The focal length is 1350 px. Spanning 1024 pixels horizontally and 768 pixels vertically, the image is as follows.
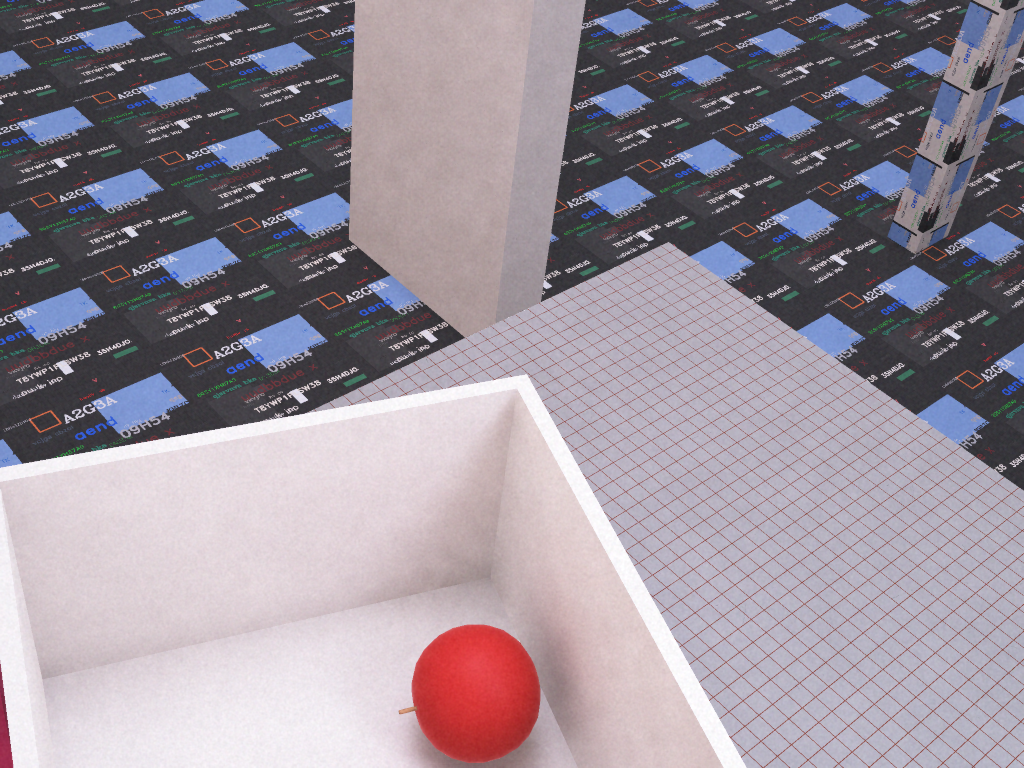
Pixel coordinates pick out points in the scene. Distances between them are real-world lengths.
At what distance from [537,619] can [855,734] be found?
20.9cm

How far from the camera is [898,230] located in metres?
2.799

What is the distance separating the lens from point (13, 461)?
6.935ft

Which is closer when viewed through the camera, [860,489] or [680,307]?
[860,489]

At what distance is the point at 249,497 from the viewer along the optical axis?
2.458 ft

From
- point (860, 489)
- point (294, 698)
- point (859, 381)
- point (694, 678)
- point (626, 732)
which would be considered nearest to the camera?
point (694, 678)

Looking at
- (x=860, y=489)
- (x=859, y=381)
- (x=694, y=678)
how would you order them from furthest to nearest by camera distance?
(x=859, y=381)
(x=860, y=489)
(x=694, y=678)

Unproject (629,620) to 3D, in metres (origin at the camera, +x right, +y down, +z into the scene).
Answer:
(0.058, 0.118, 0.670)

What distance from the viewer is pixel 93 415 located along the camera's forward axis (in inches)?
86.87

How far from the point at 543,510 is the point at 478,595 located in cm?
13.0

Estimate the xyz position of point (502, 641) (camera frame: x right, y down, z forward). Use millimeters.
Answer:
(-5, 144, 751)

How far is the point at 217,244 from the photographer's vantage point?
258.0 centimetres

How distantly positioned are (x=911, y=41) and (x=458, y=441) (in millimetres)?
3095

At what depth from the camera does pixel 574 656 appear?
754 millimetres

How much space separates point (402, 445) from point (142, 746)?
225mm

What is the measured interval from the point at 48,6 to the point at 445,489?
9.149 feet

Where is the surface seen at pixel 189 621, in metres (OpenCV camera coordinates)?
(-0.192, 0.141, 0.801)

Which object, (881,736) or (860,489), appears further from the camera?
(860,489)

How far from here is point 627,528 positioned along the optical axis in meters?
0.931

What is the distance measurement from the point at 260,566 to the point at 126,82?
2.428m

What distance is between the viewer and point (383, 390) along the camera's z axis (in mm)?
1009

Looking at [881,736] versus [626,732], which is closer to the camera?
[626,732]

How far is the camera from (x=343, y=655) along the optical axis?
82.2 cm
